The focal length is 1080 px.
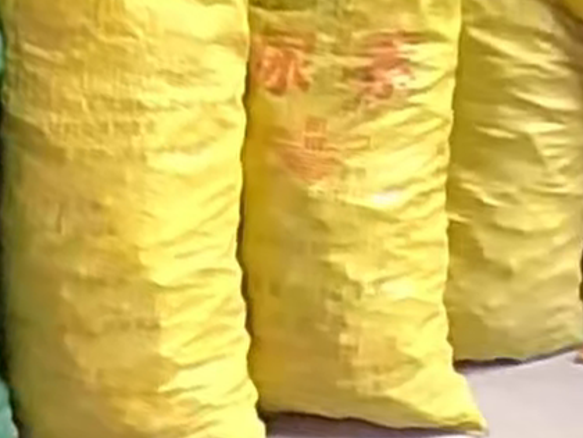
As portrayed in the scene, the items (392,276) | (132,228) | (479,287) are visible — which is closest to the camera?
(132,228)

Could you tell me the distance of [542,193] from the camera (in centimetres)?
190.1

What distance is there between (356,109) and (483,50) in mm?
307

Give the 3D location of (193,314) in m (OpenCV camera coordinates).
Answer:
(-0.144, 0.143, 1.629)

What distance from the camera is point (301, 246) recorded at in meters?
1.685

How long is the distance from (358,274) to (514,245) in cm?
36.5

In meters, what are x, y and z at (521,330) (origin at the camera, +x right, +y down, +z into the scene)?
(0.419, 0.203, 1.943)

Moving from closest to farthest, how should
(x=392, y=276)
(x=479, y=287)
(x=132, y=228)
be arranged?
(x=132, y=228), (x=392, y=276), (x=479, y=287)

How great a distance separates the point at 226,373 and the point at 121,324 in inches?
7.79

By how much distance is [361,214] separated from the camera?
1.701 m

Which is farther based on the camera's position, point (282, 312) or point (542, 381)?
point (542, 381)

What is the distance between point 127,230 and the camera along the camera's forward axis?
157.5 cm

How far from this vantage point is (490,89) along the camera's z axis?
6.160ft

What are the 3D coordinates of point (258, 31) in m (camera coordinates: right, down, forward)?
(-0.050, -0.300, 1.776)

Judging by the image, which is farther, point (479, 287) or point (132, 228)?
point (479, 287)

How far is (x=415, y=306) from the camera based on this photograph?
1760 mm

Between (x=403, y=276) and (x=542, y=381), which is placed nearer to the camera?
(x=403, y=276)

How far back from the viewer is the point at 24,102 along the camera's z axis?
161.0 centimetres

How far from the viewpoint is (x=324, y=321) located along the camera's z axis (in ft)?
5.579

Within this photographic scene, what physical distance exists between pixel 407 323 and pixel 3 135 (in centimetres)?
67.8

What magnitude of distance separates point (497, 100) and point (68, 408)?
0.878 m

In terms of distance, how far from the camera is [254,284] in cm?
171.2

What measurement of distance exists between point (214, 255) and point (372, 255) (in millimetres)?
252
